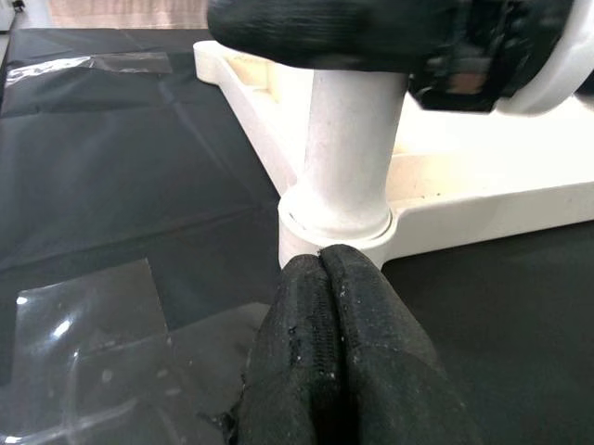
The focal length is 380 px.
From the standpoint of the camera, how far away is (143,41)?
50.8cm

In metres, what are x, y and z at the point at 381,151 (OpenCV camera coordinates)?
(0.030, -0.027, 0.140)

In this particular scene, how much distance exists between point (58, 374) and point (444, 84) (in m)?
0.169

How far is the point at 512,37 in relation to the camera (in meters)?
0.091

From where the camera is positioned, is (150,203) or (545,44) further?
(150,203)

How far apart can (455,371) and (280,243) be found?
9.4cm

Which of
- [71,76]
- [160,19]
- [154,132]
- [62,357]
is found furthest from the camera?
[160,19]

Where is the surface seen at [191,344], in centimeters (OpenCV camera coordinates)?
(-4.6, 5.0, 15.8)

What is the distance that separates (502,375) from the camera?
6.34 inches

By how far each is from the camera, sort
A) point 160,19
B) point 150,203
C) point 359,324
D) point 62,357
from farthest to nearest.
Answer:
point 160,19 → point 150,203 → point 62,357 → point 359,324

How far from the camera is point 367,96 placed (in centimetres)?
12.0

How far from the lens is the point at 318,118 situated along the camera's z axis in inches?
5.37

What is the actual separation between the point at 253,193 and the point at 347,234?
0.362 feet

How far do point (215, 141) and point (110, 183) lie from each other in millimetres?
89

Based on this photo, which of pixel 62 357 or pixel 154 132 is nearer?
pixel 62 357

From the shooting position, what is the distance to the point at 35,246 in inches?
7.67

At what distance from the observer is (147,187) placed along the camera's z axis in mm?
245

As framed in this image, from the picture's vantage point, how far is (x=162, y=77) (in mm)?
402

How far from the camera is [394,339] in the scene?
0.060 metres

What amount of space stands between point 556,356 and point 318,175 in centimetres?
13.7

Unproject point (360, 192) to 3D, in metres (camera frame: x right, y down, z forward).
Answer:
(0.024, -0.013, 0.151)

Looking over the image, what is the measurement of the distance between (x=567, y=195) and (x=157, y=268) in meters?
0.231

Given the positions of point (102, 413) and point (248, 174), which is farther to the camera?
point (248, 174)
